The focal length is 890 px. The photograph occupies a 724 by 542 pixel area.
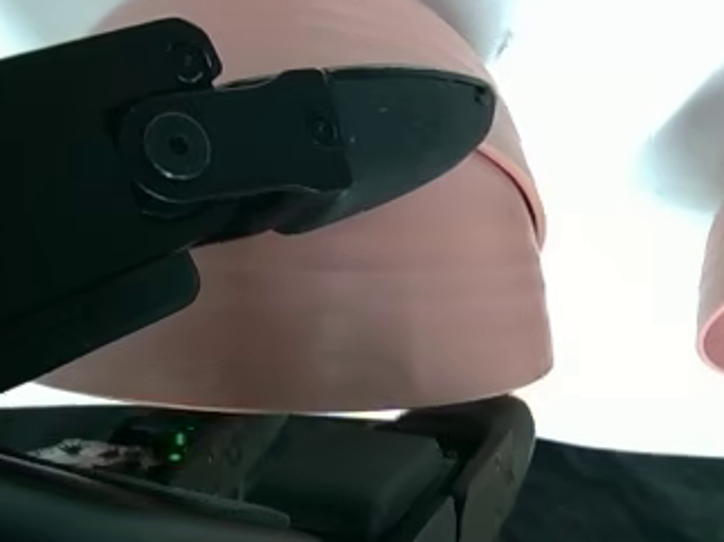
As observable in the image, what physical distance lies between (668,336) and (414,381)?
30.5cm

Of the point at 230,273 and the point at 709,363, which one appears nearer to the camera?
the point at 230,273

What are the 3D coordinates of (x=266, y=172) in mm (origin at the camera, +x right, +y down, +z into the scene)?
(-10, -10, 93)

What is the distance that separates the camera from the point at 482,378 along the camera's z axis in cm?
14.3

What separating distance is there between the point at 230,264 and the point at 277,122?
0.037 m

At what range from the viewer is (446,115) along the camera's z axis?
0.396 ft

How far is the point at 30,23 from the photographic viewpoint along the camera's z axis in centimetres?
22.3

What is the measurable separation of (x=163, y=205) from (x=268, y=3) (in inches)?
3.10

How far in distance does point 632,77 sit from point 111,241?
0.193 m

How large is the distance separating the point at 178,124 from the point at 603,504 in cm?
77.4

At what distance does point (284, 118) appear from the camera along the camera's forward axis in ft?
0.313

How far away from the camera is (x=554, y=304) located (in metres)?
0.378

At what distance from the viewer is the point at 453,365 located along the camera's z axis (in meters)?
0.140

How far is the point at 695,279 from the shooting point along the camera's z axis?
0.355 m

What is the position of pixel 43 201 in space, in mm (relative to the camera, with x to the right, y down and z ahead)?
(-28, -6, 80)

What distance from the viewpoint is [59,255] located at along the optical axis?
3.17 inches

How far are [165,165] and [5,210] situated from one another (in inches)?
0.60

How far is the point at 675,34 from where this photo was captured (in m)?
0.227

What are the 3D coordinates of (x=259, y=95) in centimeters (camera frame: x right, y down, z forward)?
(-1.1, -1.8, 9.4)
